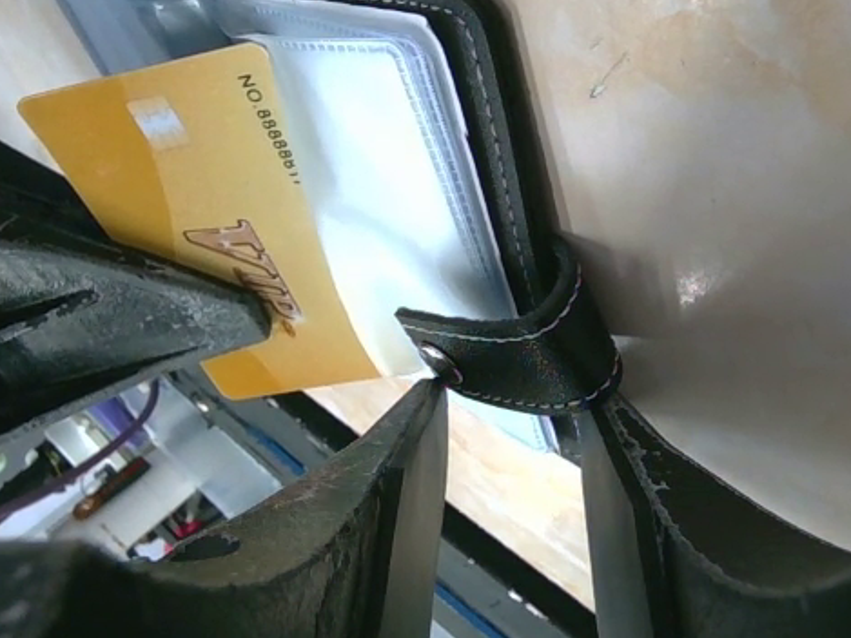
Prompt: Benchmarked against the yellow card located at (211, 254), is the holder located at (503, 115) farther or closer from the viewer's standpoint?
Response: Closer.

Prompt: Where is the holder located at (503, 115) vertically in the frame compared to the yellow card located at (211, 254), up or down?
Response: Up.

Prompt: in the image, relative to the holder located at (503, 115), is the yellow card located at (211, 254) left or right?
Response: Left.

